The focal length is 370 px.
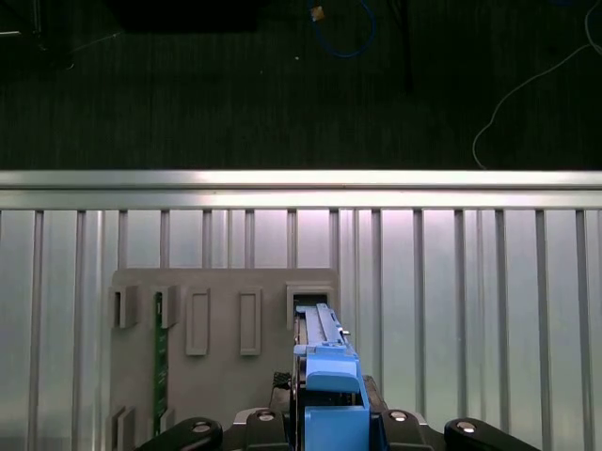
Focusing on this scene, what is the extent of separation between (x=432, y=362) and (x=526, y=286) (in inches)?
4.60

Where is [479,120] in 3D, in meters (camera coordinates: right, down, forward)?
(0.573, -0.354, 1.191)

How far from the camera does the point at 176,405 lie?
32.9 centimetres

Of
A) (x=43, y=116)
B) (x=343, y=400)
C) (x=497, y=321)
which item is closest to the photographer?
(x=343, y=400)

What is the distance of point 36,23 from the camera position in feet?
3.664

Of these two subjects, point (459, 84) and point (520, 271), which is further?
point (459, 84)

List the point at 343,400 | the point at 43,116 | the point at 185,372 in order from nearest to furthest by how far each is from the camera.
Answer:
the point at 343,400
the point at 185,372
the point at 43,116

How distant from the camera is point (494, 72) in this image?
1.200m

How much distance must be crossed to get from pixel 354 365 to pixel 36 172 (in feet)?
1.183

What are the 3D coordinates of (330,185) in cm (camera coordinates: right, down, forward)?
(2.8, -4.2, 35.3)

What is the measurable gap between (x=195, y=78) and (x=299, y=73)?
33.1 cm

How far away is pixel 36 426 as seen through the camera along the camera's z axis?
0.337m

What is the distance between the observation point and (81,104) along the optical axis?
1165mm

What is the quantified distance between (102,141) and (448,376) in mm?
1194

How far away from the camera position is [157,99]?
116.9cm

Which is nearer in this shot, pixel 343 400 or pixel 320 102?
pixel 343 400

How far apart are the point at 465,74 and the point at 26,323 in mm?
1303

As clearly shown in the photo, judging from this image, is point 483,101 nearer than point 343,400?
No

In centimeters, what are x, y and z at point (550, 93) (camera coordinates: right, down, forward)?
(81.6, -44.9, 120.4)

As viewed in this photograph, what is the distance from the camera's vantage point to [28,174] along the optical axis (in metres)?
0.344

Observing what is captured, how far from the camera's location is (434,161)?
1.179 m

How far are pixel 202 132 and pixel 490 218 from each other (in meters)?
0.994

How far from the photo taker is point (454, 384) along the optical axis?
34.9 cm
